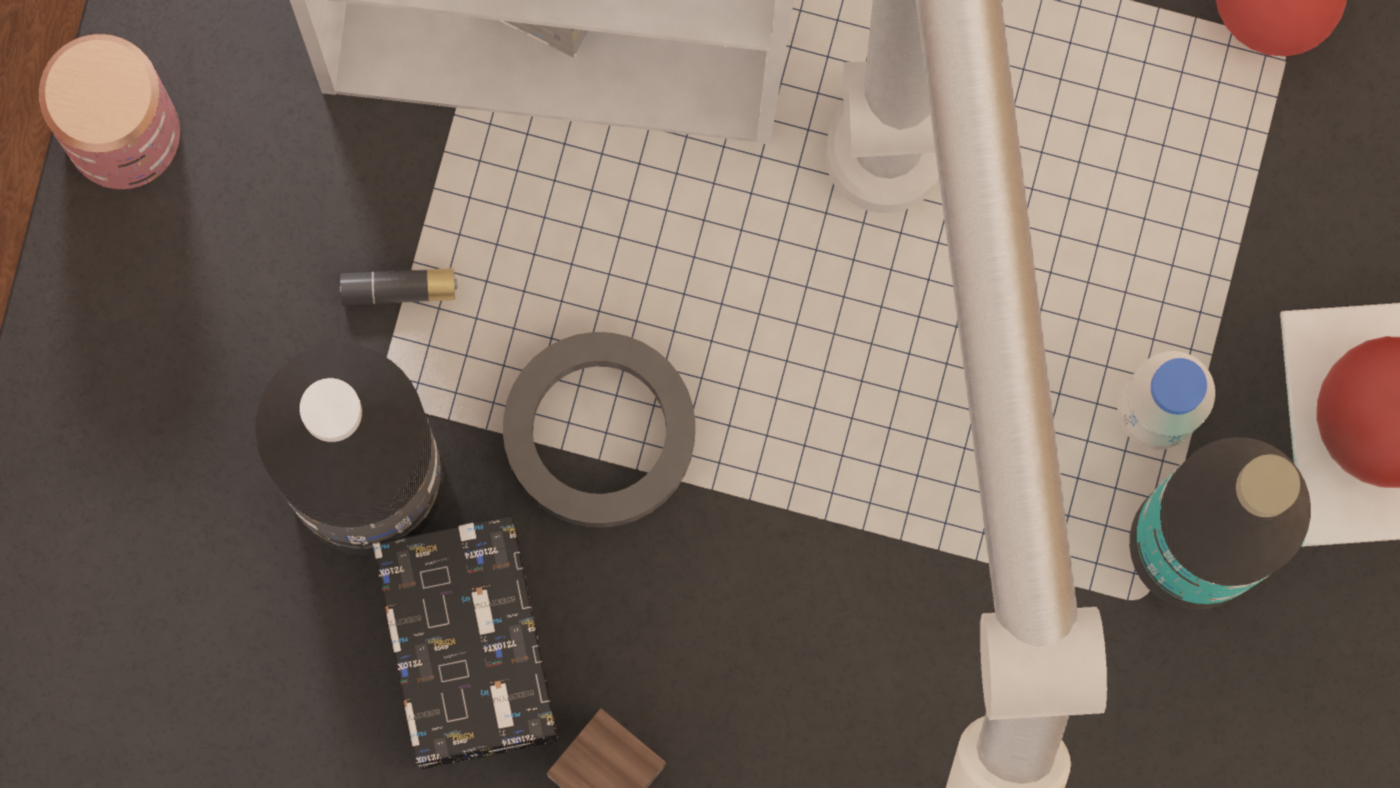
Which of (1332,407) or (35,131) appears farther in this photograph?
(35,131)

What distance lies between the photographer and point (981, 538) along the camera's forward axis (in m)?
2.545

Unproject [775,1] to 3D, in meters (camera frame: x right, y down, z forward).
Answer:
(0.039, -0.203, 2.307)

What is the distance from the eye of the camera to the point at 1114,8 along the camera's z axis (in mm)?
2587

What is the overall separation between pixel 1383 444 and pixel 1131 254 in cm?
22.2

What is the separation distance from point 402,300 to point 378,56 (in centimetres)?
14.3

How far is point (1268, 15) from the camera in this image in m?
2.524

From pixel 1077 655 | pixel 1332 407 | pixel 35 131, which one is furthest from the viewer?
pixel 35 131

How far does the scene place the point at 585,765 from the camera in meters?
2.479

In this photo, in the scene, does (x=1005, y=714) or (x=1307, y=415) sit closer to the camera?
(x=1005, y=714)

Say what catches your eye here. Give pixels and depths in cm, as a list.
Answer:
- bottle (1220,523): 231.9 cm
- block (606,758): 248.0 cm

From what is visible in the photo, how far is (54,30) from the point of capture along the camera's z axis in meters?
3.085

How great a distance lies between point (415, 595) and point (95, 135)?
30.7cm

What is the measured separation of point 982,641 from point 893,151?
12.62 inches

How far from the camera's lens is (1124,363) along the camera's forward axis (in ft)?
8.397

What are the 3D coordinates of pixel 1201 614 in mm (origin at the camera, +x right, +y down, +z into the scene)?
(285, 125, 2542)

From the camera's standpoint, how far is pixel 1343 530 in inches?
97.71

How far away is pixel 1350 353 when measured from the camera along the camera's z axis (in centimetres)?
244.3
